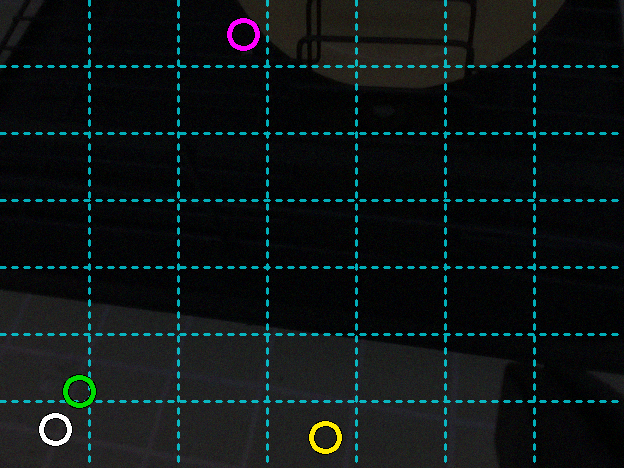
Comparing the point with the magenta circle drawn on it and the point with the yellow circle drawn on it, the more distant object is the point with the magenta circle drawn on it.
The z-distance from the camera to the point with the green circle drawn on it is thirty-three centimetres.
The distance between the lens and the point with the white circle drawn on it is thirty-two centimetres.
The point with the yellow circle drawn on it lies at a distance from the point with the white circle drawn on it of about fourteen centimetres.
